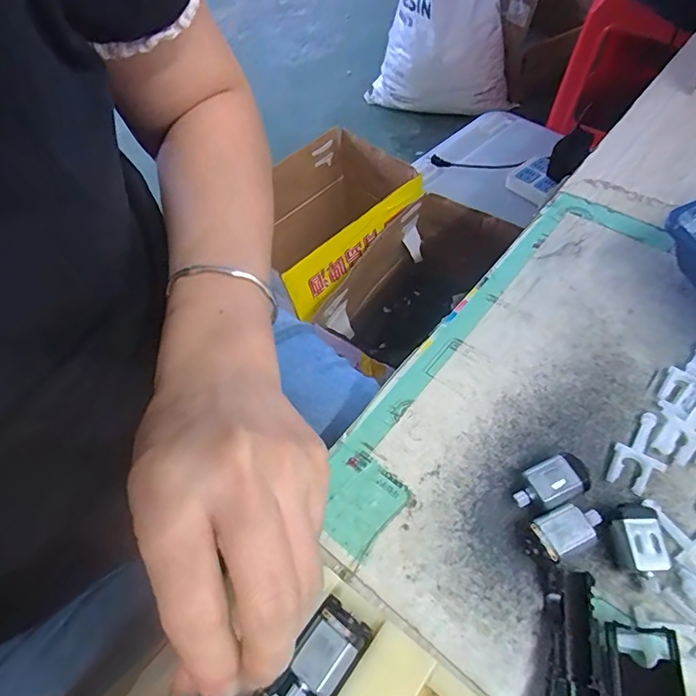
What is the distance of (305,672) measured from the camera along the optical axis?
17.2 cm

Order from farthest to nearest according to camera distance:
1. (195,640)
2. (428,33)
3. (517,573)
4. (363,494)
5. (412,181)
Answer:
(428,33) > (412,181) > (363,494) > (517,573) > (195,640)

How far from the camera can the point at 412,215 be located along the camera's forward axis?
783 millimetres

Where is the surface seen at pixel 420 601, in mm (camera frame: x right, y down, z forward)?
(31, 108, 207)

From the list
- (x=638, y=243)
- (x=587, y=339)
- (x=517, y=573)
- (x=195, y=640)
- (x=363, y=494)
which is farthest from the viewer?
(x=638, y=243)

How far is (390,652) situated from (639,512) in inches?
4.59

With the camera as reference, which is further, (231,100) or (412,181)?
(412,181)

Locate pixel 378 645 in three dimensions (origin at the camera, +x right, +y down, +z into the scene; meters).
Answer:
(0.011, 0.110, 0.180)

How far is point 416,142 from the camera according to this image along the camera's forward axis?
1615mm

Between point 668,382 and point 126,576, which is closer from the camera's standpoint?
point 668,382

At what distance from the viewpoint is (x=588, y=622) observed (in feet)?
0.62

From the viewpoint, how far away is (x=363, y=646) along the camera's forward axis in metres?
0.18

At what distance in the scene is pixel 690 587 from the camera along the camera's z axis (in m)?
0.19

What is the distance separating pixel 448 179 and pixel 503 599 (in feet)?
3.08

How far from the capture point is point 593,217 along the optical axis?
0.32 meters

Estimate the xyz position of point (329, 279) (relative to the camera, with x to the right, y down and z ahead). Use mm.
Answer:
(-28, -106, 749)

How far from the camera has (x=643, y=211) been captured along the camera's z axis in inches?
12.60

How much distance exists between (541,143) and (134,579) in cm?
100.5

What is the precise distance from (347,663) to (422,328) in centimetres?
71.5

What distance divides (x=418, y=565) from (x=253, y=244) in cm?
17.5

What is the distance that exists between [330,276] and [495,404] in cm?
52.9

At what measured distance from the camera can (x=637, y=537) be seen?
19.8 cm
